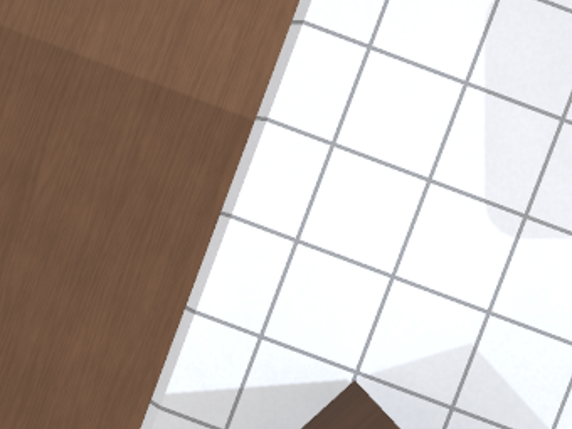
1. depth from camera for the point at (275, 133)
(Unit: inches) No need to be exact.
5
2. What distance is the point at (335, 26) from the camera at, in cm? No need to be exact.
12
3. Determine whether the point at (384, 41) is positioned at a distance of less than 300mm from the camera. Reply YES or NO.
YES
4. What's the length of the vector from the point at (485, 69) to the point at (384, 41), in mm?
18
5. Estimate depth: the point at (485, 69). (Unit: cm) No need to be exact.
12
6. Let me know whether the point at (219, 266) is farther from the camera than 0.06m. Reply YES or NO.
YES
